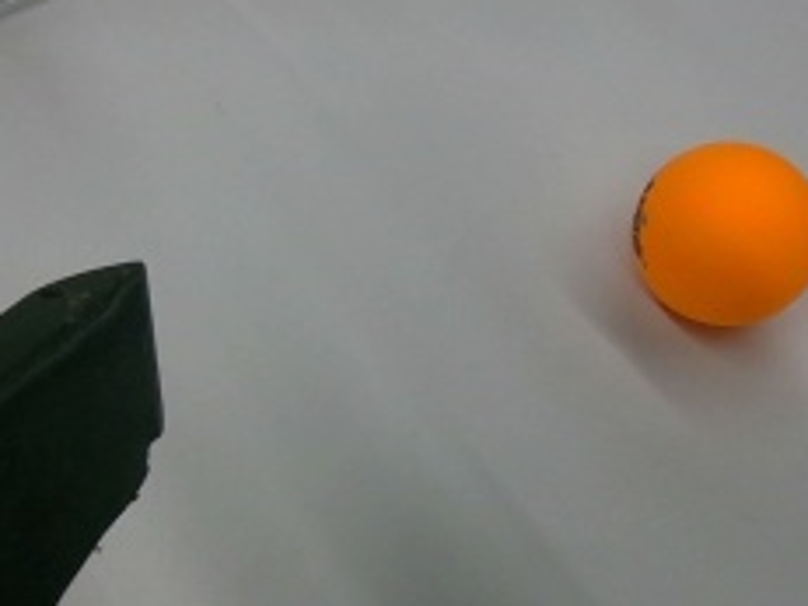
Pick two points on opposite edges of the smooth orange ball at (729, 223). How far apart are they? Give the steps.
Physical size ≈ 3.7 cm
Edge pixels: (729, 145), (729, 324)
Size in pixels = 324 − 145 = 179 px
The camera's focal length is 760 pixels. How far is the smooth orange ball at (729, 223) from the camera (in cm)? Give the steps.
Distance from the camera = focal length × physical size / size in pixels = 760 × 3.7 / 179 = 15.7 cm
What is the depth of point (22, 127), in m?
0.199
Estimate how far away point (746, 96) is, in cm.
21.5
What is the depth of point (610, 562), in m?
0.147
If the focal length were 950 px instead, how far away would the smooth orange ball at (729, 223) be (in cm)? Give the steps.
Distance from the camera = focal length × physical size / size in pixels = 950 × 3.7 / 179 = 19.6 cm
